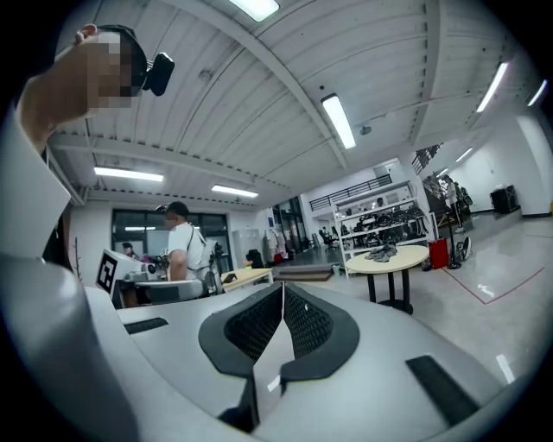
- Could you check if the spot at pixel (187,155) is closer to the camera than 0.8 metres? Yes or no?
= no
- From where the camera sits, does the spot at pixel (288,198) lie nearer than the spot at pixel (352,160)? Yes or no?
= no
- Please tell me the depth of the spot at pixel (272,227) as seen from the camera. Answer in m. Just the number.
= 6.02
- is the camera less than 0.74 metres away from the spot at pixel (194,134)
Yes or no?
= no
- Tell me: the spot at pixel (324,221) or the spot at pixel (246,110), which is nearer the camera?
= spot at pixel (246,110)
- Let me check the distance from the spot at pixel (246,110) to the spot at pixel (194,134). Answer in m. Just the number.
= 0.85
- The spot at pixel (352,160) to the spot at pixel (187,155), how far in m? Just the number.
= 3.80
